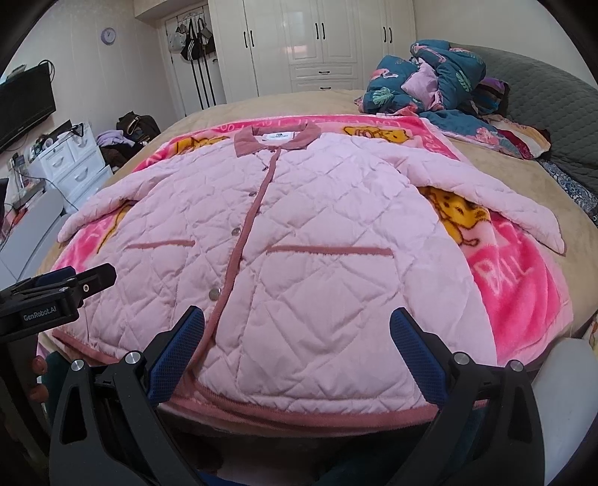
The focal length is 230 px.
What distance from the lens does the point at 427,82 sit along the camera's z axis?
741 mm

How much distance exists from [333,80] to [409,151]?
98.21 inches

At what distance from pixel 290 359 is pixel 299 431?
0.071 meters

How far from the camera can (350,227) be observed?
0.282 metres

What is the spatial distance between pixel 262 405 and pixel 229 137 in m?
0.776

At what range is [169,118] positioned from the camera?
2.611m

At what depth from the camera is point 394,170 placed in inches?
14.64

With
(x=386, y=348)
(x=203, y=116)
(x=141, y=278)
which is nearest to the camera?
(x=386, y=348)

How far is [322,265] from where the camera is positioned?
23.7 cm

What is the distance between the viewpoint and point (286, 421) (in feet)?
0.477

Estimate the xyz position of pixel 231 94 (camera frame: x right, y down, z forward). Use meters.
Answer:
(-0.786, -1.810, 2.240)

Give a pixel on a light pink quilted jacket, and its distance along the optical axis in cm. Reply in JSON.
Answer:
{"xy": [299, 239], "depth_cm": 27.4}

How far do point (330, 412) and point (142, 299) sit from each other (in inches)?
9.21

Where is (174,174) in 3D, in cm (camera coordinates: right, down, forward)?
(-29.4, -17.0, 47.6)

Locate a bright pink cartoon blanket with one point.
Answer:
[523, 292]

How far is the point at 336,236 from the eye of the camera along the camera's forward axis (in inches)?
10.67

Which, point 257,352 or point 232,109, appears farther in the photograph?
point 232,109

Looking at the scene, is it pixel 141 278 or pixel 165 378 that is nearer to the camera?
pixel 165 378

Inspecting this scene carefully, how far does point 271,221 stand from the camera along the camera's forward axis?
30.8 centimetres
